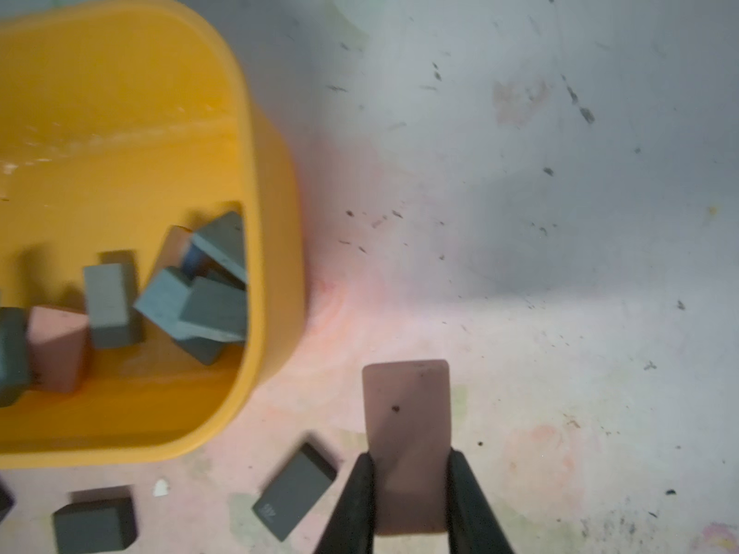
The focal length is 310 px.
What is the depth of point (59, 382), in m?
0.177
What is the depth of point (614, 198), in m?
0.161
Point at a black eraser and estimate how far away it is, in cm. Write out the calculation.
Pixel: (308, 474)
Edge pixels: (265, 525), (323, 457)
Size in the image = √((323 − 265)² + (525 − 457)²) = 89 px
Physical size ≈ 4.7 cm
Distance = focal length × physical size / size in the image = 310 × 4.7 / 89 = 16.4 cm
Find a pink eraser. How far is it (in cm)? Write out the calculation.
Pixel: (58, 326)
Edge pixels: (52, 391), (60, 308)
Size in the image = √((60 − 52)² + (391 − 308)²) = 83 px
Physical size ≈ 4.4 cm
Distance = focal length × physical size / size in the image = 310 × 4.4 / 83 = 16.4 cm
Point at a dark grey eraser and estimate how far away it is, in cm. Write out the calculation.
Pixel: (95, 526)
Edge pixels: (54, 531), (135, 522)
Size in the image = √((135 − 54)² + (531 − 522)²) = 81 px
Physical size ≈ 4.7 cm
Distance = focal length × physical size / size in the image = 310 × 4.7 / 81 = 18.0 cm
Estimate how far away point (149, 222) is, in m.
0.185
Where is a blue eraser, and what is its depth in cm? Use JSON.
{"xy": [212, 318], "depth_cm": 14.6}
